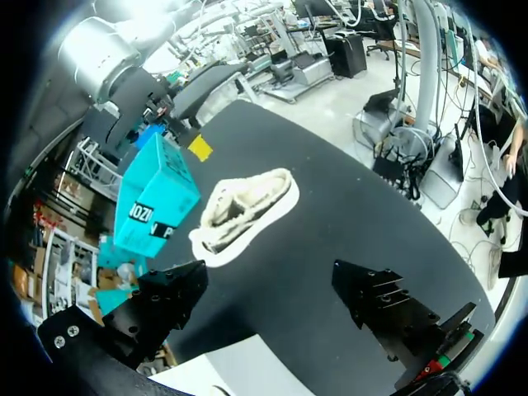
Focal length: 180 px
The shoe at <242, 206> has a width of 4.9in.
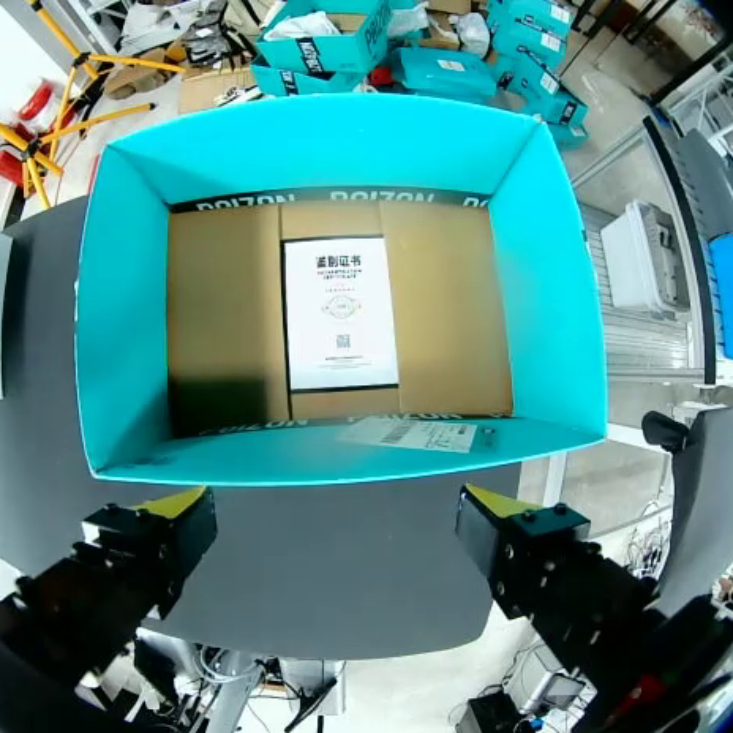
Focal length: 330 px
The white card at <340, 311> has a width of 4.5in.
